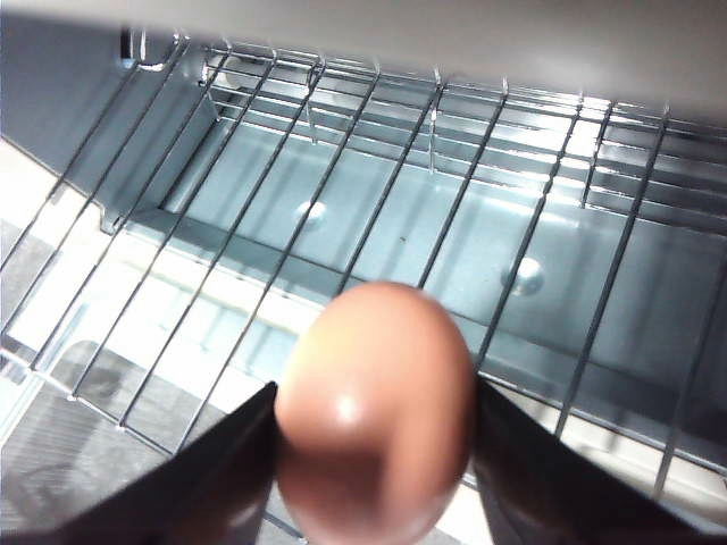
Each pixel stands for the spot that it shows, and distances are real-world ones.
(1) how far is it point (138, 92) to point (286, 426)
Solution: ~19.8 cm
(2) what is distance of point (286, 426) to the camera
Solution: ~9.6 cm
(3) Point (423, 31) or point (158, 114), farther from camera?
Solution: Point (158, 114)
